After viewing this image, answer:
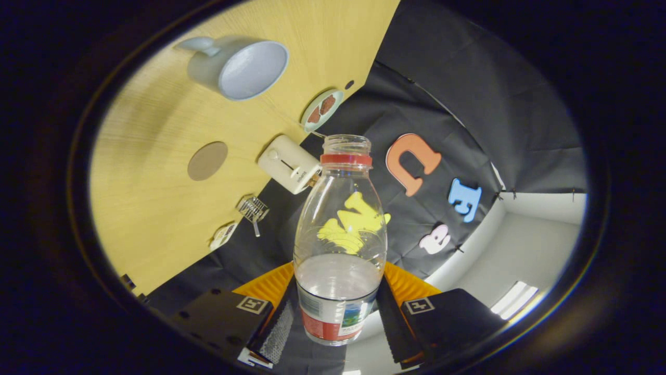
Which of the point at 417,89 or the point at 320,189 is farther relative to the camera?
the point at 417,89

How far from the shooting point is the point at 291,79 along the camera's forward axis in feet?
0.891

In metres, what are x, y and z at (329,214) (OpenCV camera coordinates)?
(-0.005, 0.012, 0.091)

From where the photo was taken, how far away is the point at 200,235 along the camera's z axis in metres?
0.449

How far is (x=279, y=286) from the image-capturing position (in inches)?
3.58

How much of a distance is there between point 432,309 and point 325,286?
62 millimetres

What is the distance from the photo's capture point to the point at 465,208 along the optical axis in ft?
3.129

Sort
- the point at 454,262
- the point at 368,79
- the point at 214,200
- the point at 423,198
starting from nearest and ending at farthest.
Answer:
the point at 214,200, the point at 368,79, the point at 423,198, the point at 454,262

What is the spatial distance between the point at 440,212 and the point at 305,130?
93.8cm

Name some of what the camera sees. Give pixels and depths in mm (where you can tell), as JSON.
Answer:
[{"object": "bottle", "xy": [341, 234], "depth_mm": 88}, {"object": "cup", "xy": [244, 67]}, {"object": "table", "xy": [156, 198]}]

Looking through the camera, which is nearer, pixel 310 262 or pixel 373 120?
pixel 310 262

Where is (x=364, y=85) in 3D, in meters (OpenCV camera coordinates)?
(0.136, -0.639, 0.697)

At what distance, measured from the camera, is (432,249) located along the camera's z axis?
1008 millimetres

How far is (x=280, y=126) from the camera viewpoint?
42.8 cm

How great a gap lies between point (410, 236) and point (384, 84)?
3.315 feet

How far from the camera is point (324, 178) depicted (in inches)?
3.92

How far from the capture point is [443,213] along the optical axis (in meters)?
0.939

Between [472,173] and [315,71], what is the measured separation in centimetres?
112.7
